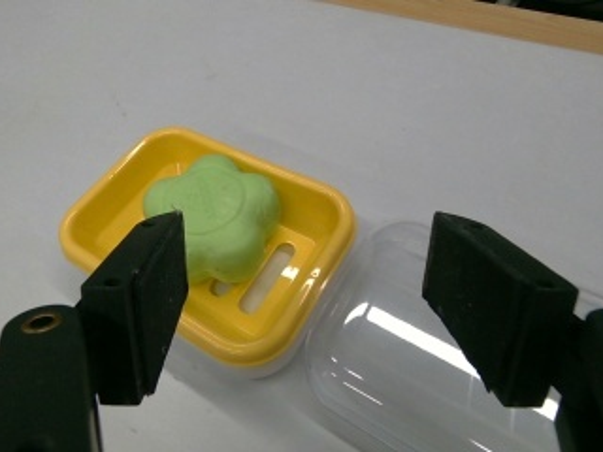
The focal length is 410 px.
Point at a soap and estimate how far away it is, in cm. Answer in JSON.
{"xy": [217, 213], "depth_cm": 18.1}
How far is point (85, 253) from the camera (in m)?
0.190
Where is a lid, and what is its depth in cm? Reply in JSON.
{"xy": [400, 347], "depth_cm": 18.4}
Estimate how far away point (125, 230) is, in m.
0.225
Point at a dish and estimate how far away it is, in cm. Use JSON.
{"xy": [97, 221], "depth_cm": 21.4}
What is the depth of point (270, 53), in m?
0.323
